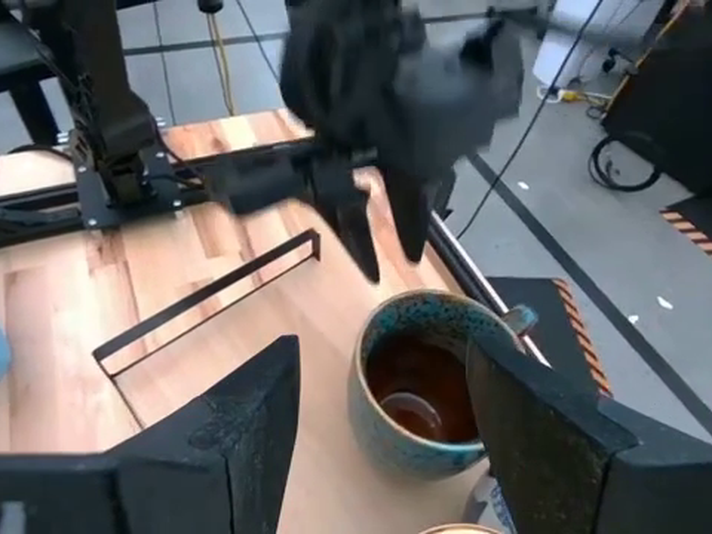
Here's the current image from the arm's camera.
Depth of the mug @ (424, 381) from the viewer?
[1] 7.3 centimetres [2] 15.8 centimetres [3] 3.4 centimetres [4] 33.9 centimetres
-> 4
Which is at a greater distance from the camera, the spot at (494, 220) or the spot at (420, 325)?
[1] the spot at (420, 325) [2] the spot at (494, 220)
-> 2
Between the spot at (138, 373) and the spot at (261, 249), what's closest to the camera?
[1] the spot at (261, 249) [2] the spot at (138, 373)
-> 2
